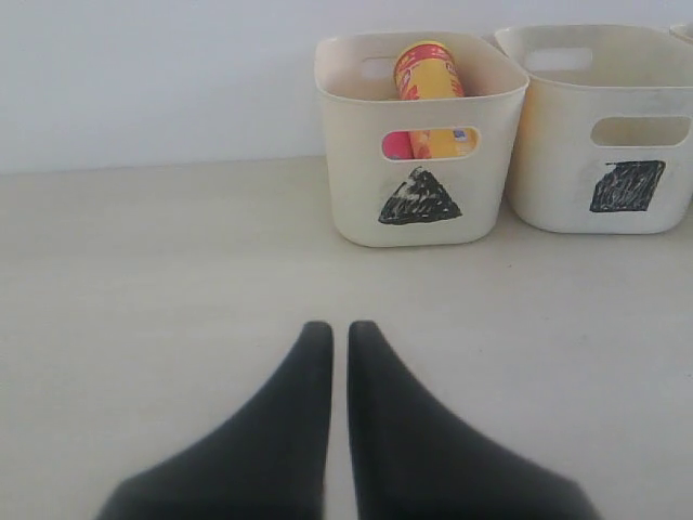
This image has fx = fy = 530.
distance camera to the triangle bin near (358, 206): 19 in
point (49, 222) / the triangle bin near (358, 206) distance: 14 in
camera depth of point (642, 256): 19 in
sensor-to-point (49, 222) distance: 23 in
